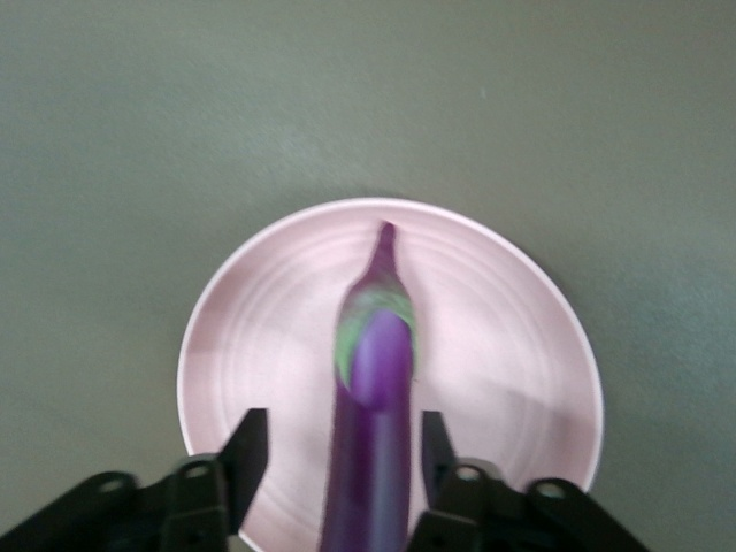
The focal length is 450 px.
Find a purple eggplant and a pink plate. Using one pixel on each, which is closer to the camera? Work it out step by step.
Purple eggplant: pixel (366, 505), depth ≈ 17.5 cm
Pink plate: pixel (507, 365), depth ≈ 20.9 cm
Compare the depths: 17.5 < 20.9
Closer: purple eggplant
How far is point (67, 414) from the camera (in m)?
0.27
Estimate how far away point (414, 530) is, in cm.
8.7
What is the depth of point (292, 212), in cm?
22.6
